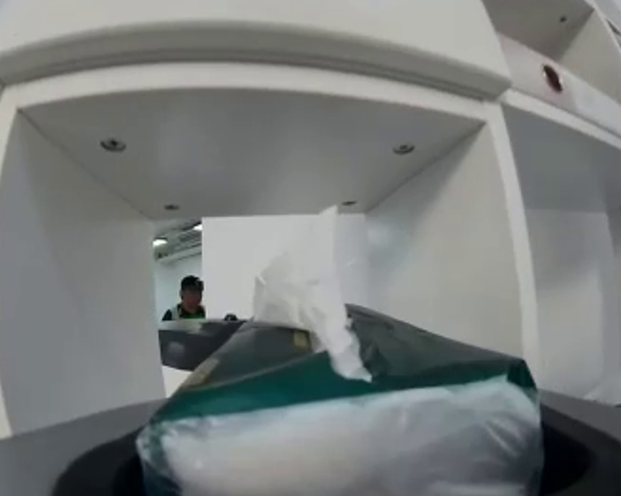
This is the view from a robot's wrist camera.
How do pixel x=487, y=172 and pixel x=214, y=153 compare, which is closer to the camera?
=> pixel x=487, y=172
Give an estimate of the distance between pixel x=399, y=187 and pixel x=429, y=63.
=> ~0.142 metres
Pixel x=429, y=63 is how far from the camera?
=> ~0.127 metres
What's the camera depth reading for pixel x=399, y=187?
=> ~0.261 metres
the depth at pixel x=357, y=193?
=> ~0.275 metres
Does pixel x=242, y=153 lie beyond 0.09 metres of the camera? Answer yes or no.
=> yes
What distance separates pixel x=100, y=285 from the camera?
=> ~0.193 metres
